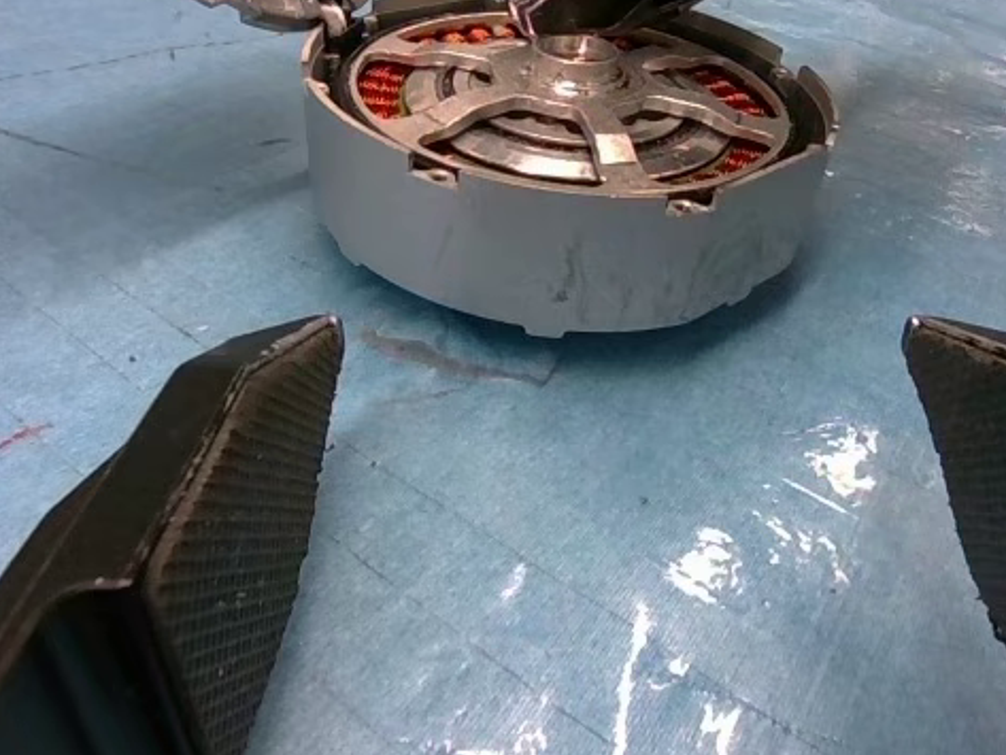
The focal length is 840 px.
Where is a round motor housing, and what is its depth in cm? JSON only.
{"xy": [551, 188], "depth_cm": 11.2}
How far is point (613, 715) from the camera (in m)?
0.090
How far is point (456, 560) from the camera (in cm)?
10.3
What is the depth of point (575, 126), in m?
0.139
